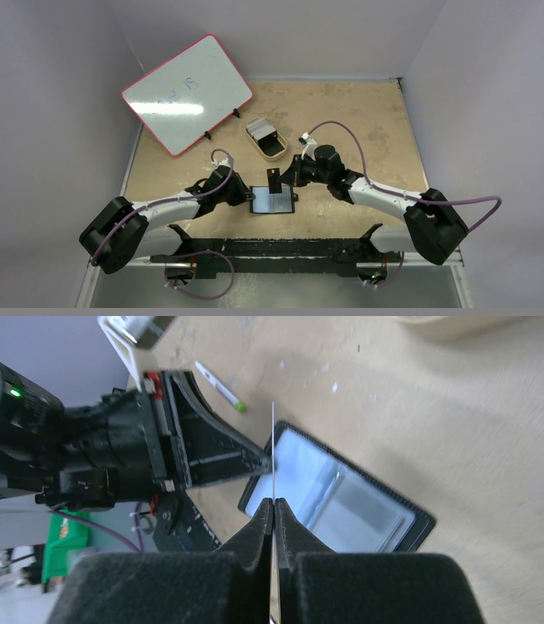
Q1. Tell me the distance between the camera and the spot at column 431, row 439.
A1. Roughly 188 mm.

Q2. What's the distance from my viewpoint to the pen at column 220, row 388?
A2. Roughly 338 mm.

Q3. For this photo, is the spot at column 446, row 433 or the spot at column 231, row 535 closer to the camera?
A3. The spot at column 446, row 433.

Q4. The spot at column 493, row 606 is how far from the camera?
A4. Roughly 165 mm.

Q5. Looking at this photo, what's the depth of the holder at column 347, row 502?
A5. Roughly 232 mm.

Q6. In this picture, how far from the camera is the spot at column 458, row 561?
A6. Roughly 178 mm.

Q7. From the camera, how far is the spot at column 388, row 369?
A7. Roughly 208 mm.

